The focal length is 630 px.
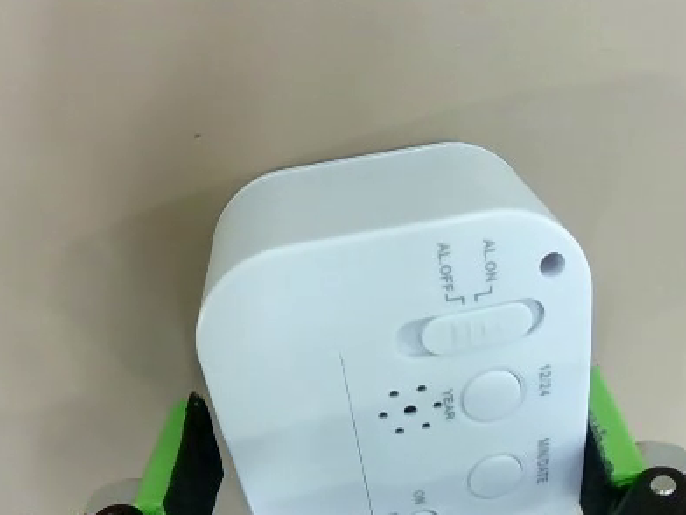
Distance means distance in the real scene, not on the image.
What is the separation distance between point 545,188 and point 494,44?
3.7 cm

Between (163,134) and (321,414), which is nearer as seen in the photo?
(321,414)

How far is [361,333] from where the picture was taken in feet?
0.34

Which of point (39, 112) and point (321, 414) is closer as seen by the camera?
point (321, 414)

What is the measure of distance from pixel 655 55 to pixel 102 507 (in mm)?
157

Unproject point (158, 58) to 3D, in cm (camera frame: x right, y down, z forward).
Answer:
(-4.0, -4.3, 12.9)

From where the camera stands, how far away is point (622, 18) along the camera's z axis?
0.431 ft

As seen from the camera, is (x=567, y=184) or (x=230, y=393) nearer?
(x=230, y=393)

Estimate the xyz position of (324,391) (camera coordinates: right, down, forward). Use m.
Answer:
(-0.003, 0.023, 0.108)

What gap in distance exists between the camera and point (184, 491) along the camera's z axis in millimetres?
118

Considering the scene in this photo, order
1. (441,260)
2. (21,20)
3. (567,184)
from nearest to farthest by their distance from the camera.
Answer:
(441,260) → (21,20) → (567,184)

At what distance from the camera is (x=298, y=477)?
0.381 feet

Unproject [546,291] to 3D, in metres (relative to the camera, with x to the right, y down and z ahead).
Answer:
(0.035, 0.006, 0.104)

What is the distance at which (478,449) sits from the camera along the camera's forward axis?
0.12 meters

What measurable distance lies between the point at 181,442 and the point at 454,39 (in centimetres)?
10.3

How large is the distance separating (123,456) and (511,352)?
0.12 metres

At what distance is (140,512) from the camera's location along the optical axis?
101 mm

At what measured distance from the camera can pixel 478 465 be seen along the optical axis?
4.69 inches

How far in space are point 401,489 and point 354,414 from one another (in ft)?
0.07

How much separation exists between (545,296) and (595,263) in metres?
0.06

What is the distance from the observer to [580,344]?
0.359 ft

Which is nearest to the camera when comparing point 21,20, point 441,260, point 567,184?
point 441,260

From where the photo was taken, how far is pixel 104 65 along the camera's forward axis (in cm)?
12.8
